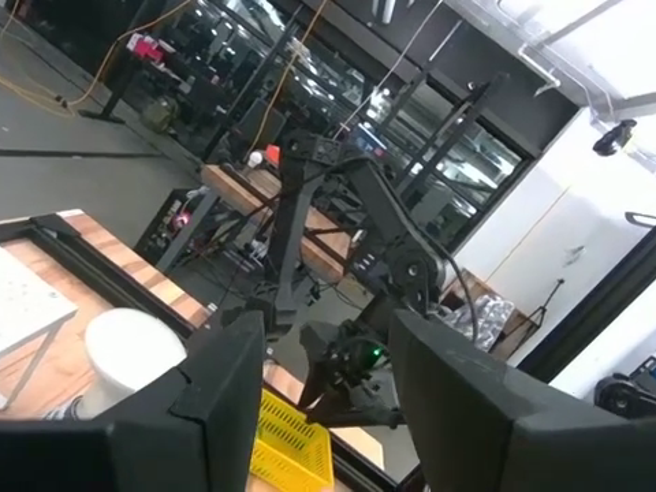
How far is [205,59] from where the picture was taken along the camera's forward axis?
155.18 inches

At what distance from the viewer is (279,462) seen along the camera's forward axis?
0.564 metres

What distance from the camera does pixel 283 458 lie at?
561 mm

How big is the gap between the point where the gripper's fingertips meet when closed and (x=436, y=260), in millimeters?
476

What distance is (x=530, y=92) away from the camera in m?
4.383

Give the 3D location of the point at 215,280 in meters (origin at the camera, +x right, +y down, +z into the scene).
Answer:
(-0.732, 0.225, 2.811)

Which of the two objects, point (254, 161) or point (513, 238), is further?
point (513, 238)

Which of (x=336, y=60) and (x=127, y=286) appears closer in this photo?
(x=127, y=286)

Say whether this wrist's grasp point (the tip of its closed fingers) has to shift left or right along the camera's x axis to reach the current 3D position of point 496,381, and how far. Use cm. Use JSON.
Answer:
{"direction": "right", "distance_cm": 2.5}

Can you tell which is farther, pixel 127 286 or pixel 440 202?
pixel 440 202

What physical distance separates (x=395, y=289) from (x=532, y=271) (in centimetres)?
431.7

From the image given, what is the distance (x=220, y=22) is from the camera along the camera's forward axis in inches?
153.45

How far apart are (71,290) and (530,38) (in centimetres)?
455.1

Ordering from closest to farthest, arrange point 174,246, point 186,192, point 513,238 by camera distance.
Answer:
point 174,246, point 186,192, point 513,238

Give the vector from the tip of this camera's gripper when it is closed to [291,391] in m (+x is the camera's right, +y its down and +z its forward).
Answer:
(-0.070, 0.252, 0.713)

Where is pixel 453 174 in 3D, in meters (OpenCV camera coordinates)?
(1.242, -0.721, 4.565)

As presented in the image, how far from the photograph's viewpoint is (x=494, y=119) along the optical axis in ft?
14.571

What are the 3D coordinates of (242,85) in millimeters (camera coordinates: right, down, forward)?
(-783, -1461, 3978)

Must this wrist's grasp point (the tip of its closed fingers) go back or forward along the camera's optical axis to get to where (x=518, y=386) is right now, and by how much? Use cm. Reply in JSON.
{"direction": "back", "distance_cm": 4.0}

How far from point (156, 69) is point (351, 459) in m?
4.109

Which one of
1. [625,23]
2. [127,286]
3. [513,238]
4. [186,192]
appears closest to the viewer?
[127,286]

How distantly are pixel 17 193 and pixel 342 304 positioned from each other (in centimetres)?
234.1

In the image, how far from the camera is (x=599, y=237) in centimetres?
426.9

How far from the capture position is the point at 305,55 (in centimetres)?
400.5

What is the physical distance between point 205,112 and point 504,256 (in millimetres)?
3176

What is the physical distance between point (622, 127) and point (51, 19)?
5.283 meters

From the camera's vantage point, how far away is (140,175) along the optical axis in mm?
3848
